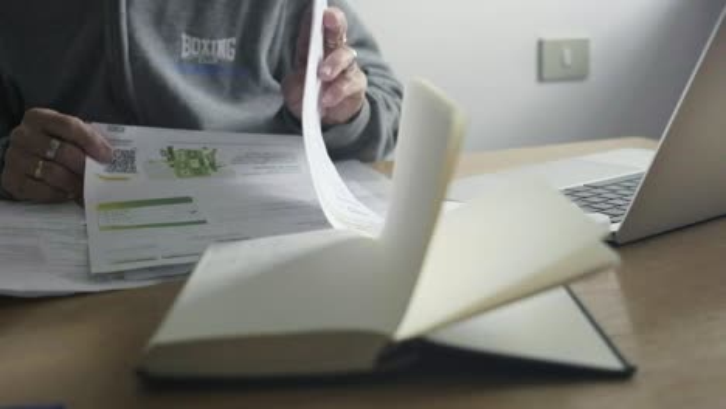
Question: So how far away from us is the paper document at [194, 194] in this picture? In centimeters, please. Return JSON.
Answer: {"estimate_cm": 96.5}

